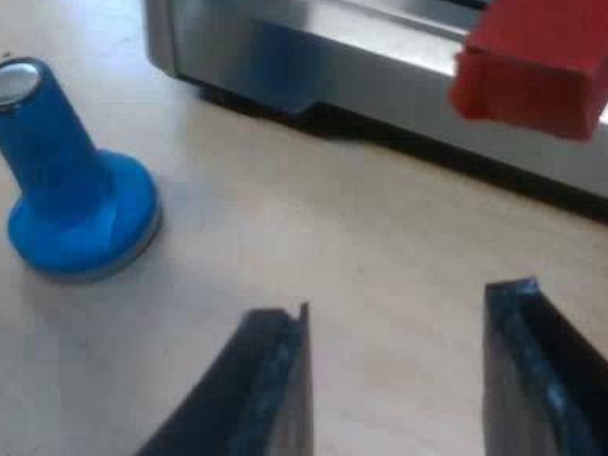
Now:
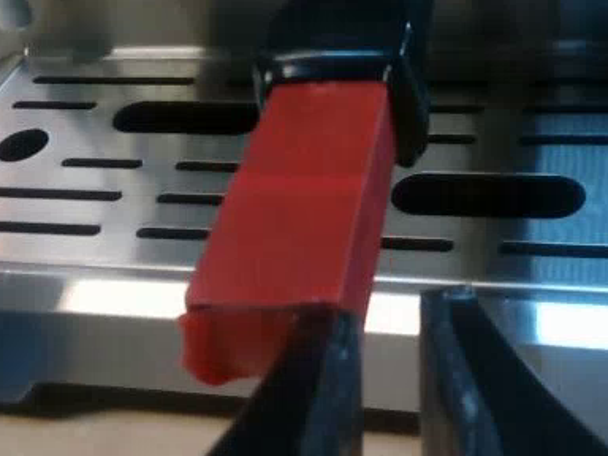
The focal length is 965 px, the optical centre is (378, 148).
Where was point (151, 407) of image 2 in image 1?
[401, 148]
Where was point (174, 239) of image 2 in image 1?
[458, 5]
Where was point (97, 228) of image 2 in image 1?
out of view
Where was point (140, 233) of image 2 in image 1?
out of view
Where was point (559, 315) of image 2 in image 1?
out of view
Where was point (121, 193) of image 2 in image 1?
out of view
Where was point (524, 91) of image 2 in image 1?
out of view
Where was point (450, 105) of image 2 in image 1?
out of view
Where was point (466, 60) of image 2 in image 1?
out of view
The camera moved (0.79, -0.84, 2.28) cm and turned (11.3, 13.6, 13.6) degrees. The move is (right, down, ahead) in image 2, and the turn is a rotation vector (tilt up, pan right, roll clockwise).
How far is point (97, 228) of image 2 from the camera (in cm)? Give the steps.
Same point in image 1: out of view, so can't triangulate
Depth by eye: about 30.0 cm
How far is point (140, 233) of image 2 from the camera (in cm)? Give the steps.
Same point in image 1: out of view, so can't triangulate
Depth by eye: about 29.5 cm
